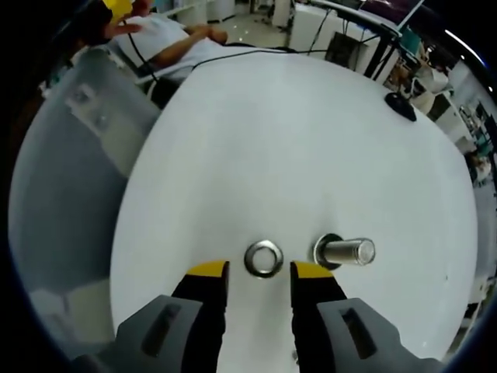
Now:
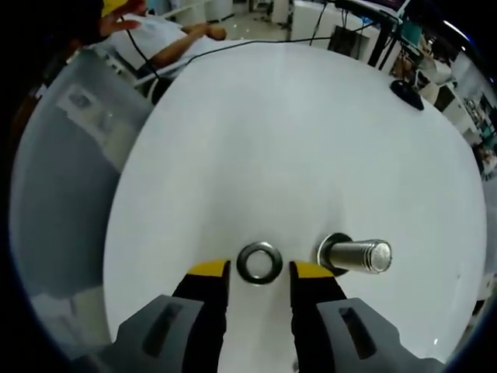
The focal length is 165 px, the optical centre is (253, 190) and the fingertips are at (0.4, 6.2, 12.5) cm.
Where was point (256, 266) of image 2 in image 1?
[261, 261]
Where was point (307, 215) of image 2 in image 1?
[304, 218]
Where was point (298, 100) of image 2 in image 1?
[297, 112]
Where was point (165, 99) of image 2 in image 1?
[171, 104]
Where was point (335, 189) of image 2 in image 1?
[329, 194]
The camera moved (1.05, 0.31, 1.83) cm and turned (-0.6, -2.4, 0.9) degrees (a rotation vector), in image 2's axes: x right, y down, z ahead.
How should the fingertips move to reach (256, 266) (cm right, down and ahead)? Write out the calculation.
Match in image 1: (261, 261)
Lens distortion: small
Corrected for the turn = (261, 261) rotated by (0.6, 2.4, -0.9) degrees = (269, 259)
Disparity in x = 269 - 256 = 13 px
Pixels from centre = 269 - 253 = 16 px
Depth = (focal length * move right - pixels from centre * move ahead) / disparity = (165 * 1.05 - 16 * 1.83) / 13 = (173.25 - 29.28) / 13 = 143.97 / 13 = 11.1 cm
Right of the camera ≈ 0.2 cm
Down from the camera ≈ 5.6 cm
From the fingertips = (right, down, depth) - fingertips = (0.2, 5.6, 11.1) - (0.4, 6.2, 12.5) = (-0.2, -0.6, -1.4) cm
Between the fingers? yes
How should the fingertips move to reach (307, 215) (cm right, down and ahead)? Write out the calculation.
Match in image 1: (304, 218)
Lens distortion: small
Corrected for the turn = (304, 218) rotated by (0.6, 2.4, -0.9) degrees = (312, 216)
Disparity in x = 312 - 307 = 5 px, too small to triangulate
Estimated depth ≈ 13.1 cm
Right of the camera ≈ 4.5 cm
Down from the camera ≈ 2.1 cm
From the fingertips = (right, down, depth) - fingertips = (4.5, 2.1, 13.1) - (0.4, 6.2, 12.5) = (4.1, -4.1, 0.6) cm
Between the fingers? no
